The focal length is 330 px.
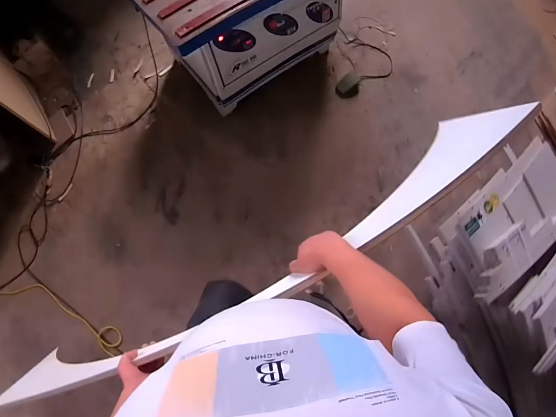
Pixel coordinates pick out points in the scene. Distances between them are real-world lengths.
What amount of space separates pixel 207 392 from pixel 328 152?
4.990 feet

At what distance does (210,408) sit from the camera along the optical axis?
23.4 cm

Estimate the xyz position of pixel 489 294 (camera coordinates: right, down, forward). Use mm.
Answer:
(779, 307, 974)

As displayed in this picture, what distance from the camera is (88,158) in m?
1.634

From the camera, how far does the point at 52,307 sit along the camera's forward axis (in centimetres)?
143.8

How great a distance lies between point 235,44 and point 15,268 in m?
1.740

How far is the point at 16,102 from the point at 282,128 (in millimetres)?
1463

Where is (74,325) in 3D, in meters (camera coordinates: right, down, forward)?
(-1.036, 0.651, 1.424)

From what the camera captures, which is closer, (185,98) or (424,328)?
(424,328)

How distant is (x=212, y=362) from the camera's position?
0.301 m

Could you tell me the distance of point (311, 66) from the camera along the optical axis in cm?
178.4

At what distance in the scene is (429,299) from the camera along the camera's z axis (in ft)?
4.368

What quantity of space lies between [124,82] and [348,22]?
1487mm

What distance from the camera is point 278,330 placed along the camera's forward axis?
0.355 meters

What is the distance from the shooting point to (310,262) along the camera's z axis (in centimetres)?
62.5

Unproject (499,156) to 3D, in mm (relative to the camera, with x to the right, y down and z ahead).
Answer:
(1250, -252, 1508)

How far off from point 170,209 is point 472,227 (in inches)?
54.20

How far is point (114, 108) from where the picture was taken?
1.710 metres

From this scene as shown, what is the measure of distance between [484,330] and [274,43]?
5.036 feet
